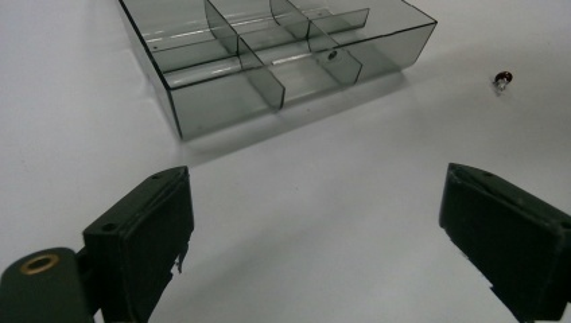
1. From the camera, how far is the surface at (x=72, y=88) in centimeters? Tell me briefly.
18.5 cm.
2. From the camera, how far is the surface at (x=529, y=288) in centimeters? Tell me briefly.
6.2 cm.
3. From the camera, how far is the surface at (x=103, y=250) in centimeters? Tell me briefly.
5.6 cm.
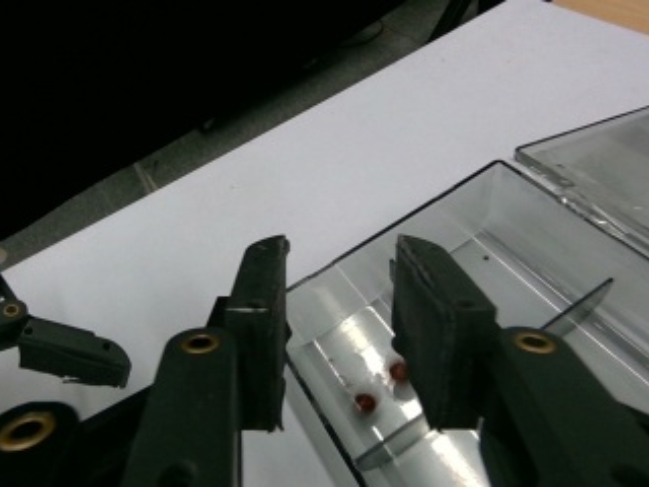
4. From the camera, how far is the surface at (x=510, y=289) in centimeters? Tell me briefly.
20.1 cm.
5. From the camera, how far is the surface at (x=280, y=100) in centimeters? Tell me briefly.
135.8 cm.
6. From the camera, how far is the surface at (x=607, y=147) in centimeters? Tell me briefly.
20.6 cm.
